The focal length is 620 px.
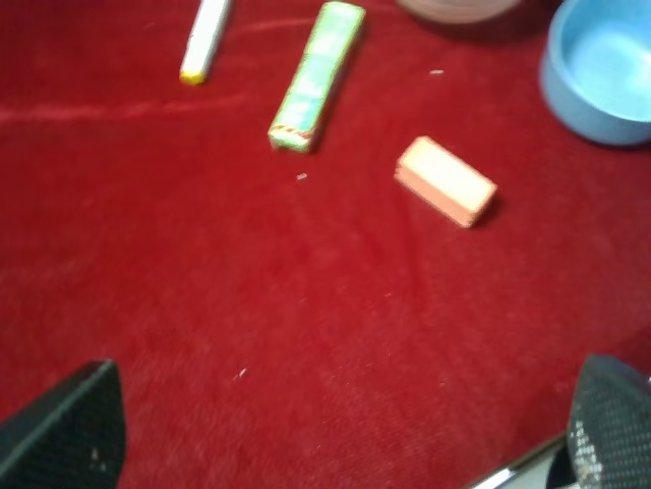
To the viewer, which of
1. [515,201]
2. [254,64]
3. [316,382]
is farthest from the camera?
[254,64]

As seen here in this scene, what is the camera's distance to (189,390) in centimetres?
43.4

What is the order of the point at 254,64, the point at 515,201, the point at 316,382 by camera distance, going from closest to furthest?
the point at 316,382
the point at 515,201
the point at 254,64

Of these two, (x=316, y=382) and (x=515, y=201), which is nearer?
(x=316, y=382)

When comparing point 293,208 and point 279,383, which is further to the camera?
point 293,208

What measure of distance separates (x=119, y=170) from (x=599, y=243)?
0.366 metres

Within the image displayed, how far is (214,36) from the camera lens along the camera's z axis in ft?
1.671

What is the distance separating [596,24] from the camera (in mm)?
488

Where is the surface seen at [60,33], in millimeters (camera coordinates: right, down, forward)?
(-219, -173, 518)

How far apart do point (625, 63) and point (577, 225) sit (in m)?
0.144

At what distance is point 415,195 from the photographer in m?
0.472

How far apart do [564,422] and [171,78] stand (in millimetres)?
391

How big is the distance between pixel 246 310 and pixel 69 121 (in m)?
0.210

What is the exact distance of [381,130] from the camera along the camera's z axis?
488mm

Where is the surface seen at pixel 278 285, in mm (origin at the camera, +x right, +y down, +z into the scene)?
(-34, 32, 454)

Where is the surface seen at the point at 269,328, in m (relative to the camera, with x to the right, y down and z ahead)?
(-0.040, 0.062, 0.445)

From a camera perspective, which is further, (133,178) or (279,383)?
(133,178)

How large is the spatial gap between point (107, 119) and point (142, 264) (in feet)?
0.408

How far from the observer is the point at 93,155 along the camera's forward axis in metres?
0.486

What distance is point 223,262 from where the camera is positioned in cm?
46.0

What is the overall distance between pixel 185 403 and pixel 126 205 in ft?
0.513

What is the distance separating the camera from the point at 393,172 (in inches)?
18.82

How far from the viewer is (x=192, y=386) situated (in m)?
0.435
